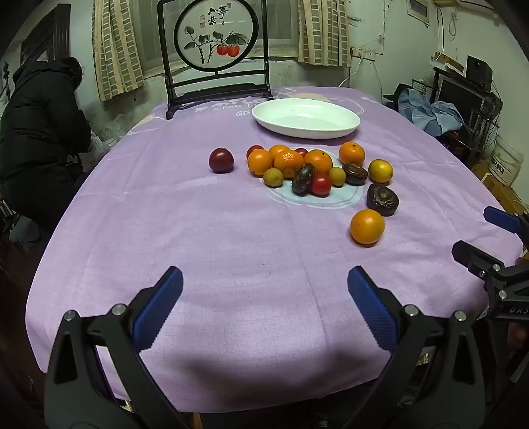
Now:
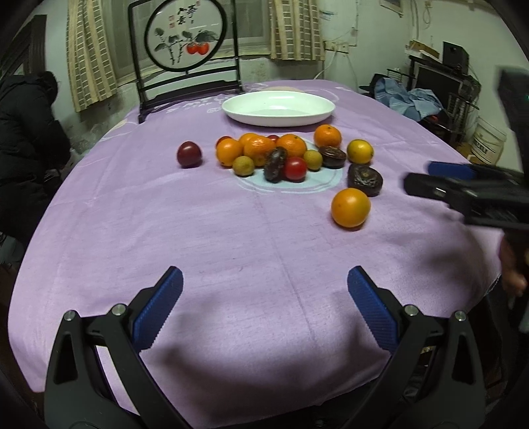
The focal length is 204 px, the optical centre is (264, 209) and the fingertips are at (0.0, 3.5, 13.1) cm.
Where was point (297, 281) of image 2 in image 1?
[316, 288]
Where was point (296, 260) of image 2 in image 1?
[317, 270]
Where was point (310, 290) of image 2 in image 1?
[327, 297]
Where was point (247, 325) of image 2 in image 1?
[272, 323]
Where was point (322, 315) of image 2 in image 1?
[335, 319]
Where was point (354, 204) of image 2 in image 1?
[371, 224]
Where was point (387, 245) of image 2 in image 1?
[396, 263]
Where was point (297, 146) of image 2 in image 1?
[324, 162]
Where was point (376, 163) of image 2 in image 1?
[395, 183]
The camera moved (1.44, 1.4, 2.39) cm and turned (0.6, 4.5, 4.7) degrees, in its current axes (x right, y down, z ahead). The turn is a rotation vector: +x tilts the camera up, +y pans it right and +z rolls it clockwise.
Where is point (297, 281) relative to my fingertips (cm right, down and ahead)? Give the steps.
Same point in image 1: (316, 288)
Lens distortion: small
With the camera's turn undone = (316, 288) rotated by (-0.6, -4.5, -4.7) degrees = (306, 285)
Shift in x = 306 − 297 = 9 px, too small to triangulate
Depth by eye ≈ 14.8 cm
Right of the camera ≈ 2.5 cm
Down from the camera ≈ 5.6 cm
From the fingertips = (right, down, depth) − fingertips = (2.5, 5.6, 14.8) − (0.0, 3.5, 13.1) = (2.5, 2.1, 1.7) cm
If I closed now, would that point be between the fingertips? no
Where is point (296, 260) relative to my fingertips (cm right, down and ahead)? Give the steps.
Same point in image 1: (317, 270)
Lens distortion: small
With the camera's turn undone = (317, 270) rotated by (-0.6, -4.5, -4.7) degrees = (305, 267)
Shift in x = 305 − 296 = 9 px, too small to triangulate
Depth by eye ≈ 16.3 cm
Right of the camera ≈ 2.7 cm
Down from the camera ≈ 4.2 cm
From the fingertips = (right, down, depth) − fingertips = (2.7, 4.2, 16.3) − (0.0, 3.5, 13.1) = (2.7, 0.7, 3.2) cm
If I closed now, would that point be between the fingertips? no
